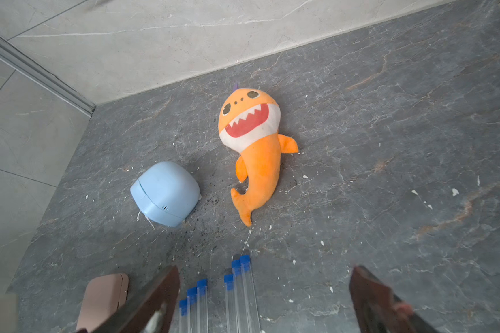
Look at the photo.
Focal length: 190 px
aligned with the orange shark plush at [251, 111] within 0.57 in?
nope

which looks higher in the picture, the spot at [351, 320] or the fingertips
the fingertips

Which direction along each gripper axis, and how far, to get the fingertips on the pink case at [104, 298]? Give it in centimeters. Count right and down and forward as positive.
[-28.2, 25.7, 13.8]

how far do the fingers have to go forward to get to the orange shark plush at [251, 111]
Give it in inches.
10.5

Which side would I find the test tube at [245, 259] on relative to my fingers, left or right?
left

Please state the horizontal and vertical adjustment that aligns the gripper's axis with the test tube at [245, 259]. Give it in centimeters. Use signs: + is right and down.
[-3.6, 17.9]

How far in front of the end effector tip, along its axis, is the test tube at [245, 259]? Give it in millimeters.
150

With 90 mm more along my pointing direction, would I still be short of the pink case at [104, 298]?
yep

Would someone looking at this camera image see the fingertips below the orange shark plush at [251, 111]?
yep

